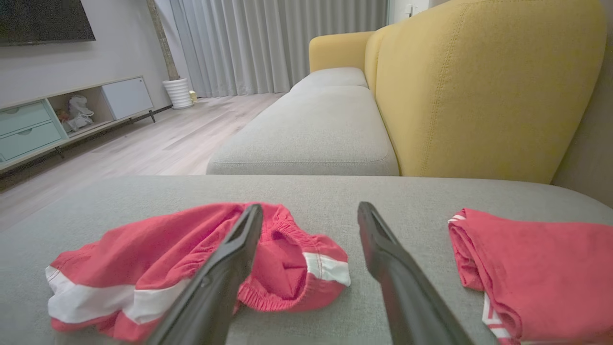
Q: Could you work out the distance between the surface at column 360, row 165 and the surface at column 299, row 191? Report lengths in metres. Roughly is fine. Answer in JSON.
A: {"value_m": 0.26}
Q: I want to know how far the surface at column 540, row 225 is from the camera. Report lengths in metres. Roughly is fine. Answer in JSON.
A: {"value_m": 0.26}
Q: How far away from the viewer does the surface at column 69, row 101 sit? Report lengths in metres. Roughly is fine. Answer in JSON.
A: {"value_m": 2.02}
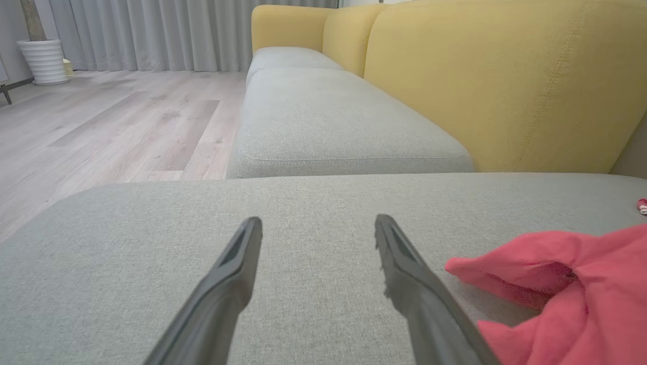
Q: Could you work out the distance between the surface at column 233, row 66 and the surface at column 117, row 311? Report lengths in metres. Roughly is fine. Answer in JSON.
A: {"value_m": 3.71}
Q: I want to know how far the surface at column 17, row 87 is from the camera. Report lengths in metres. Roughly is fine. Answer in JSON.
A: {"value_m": 2.36}
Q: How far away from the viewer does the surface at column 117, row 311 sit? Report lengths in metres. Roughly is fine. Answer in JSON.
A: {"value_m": 0.21}
